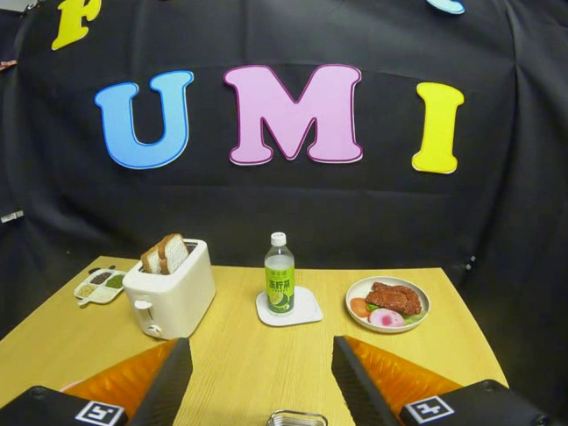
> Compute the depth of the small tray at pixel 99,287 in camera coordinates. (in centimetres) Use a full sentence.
The z-distance from the camera to the small tray at pixel 99,287 is 71.3 centimetres.
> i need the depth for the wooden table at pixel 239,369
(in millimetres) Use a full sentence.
In camera coordinates, the wooden table at pixel 239,369 has a depth of 442 millimetres.
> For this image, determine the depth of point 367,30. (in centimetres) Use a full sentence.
Seen from the camera, point 367,30 lies at a depth of 61.7 centimetres.
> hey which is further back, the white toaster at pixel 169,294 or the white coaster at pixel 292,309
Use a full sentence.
Of the two, the white toaster at pixel 169,294 and the white coaster at pixel 292,309, the farther is the white coaster.
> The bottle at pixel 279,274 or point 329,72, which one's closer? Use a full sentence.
Measured from the camera, the closer of point 329,72 and the bottle at pixel 279,274 is the bottle at pixel 279,274.
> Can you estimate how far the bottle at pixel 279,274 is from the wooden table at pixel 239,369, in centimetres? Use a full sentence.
A string stretched from the wooden table at pixel 239,369 to the bottle at pixel 279,274 would measure 22.5 centimetres.
